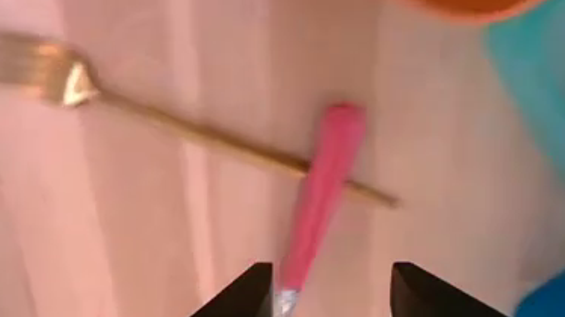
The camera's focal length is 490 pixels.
Question: What's the fingertip-to-target distance if the target is the pink-handled utensil seen at (314, 192)?
Answer: Close to 4.9 inches.

Question: If we only count the gripper's forward direction, how far is the gold fork seen at (177, 124) from the fingertips?
Answer: 5.2 inches more.

Question: If I want the jaws centered on the gold fork seen at (177, 124) vertically in the wrist view, how far up or down do I go?
Answer: 0.3 inches up.

Question: Based on this wrist cam shot, is the gold fork seen at (177, 124) left of where the TCP is now?
Answer: yes

